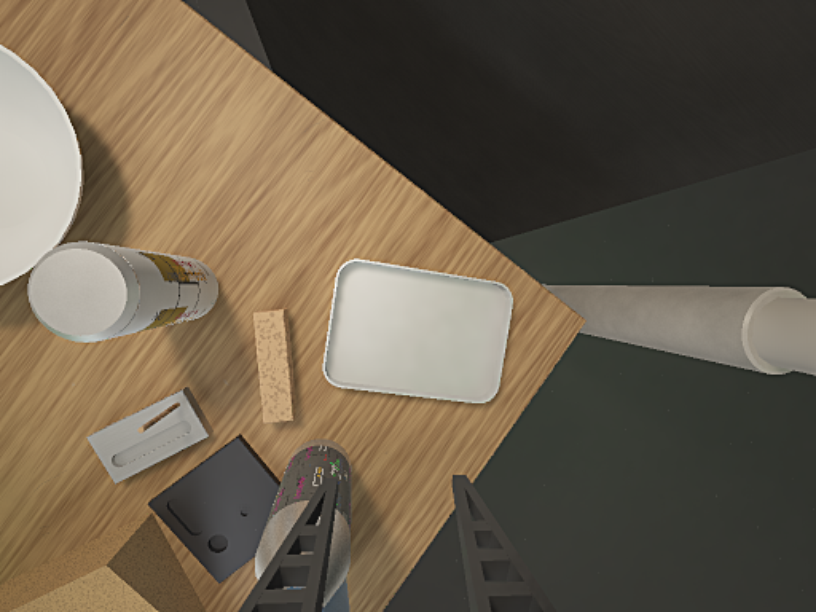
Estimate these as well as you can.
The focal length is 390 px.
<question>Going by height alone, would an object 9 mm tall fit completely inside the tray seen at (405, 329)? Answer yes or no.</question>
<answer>yes</answer>
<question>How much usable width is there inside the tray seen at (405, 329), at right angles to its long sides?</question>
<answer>~110 mm</answer>
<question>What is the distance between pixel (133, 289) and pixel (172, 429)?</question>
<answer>~176 mm</answer>
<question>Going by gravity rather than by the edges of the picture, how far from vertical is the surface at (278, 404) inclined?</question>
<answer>~90 deg</answer>
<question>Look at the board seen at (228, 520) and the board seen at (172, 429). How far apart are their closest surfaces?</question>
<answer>~16 mm</answer>
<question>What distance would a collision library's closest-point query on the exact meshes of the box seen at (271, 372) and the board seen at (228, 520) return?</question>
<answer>~29 mm</answer>
